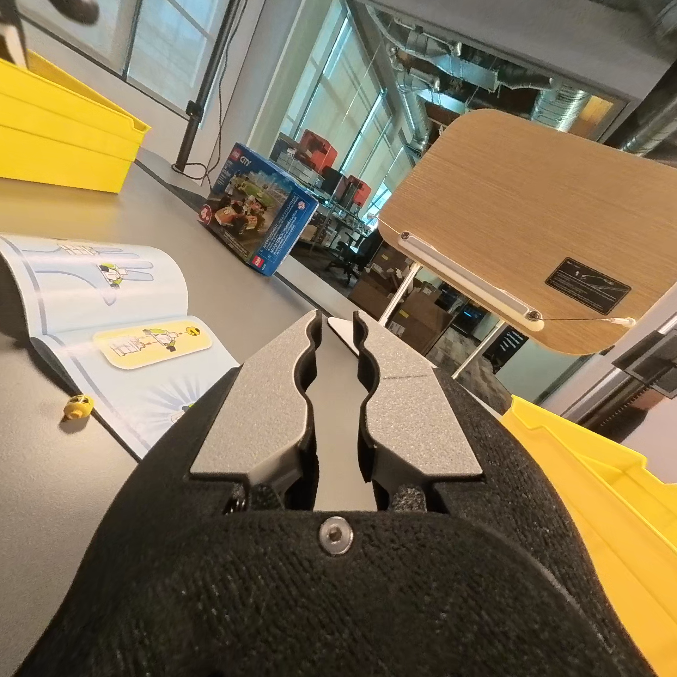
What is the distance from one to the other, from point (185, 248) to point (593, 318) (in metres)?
0.502

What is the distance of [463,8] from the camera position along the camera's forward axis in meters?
2.212

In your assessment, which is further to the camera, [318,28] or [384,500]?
[318,28]

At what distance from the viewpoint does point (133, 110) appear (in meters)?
2.451

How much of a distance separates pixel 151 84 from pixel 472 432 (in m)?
3.723

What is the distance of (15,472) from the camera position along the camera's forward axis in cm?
11.4

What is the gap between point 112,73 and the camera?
223.2 centimetres

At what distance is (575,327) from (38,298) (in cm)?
46.1

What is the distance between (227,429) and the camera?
0.074 m

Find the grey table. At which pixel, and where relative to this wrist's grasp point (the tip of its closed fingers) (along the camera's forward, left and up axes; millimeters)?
(55, 513), offset (-43, 110, -82)

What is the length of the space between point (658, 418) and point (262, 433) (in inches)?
141.35

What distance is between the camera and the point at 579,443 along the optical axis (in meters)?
0.271

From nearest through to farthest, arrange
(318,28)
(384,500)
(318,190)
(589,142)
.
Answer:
(384,500), (589,142), (318,28), (318,190)

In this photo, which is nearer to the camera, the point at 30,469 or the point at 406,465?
the point at 406,465

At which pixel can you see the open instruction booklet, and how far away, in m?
(121, 329), 0.192 m

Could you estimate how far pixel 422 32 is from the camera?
291.1 centimetres

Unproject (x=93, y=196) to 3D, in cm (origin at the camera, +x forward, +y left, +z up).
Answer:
(36.1, 31.2, 18.1)

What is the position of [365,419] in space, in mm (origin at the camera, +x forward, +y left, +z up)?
(78, -7, -22)

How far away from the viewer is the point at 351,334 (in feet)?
1.469
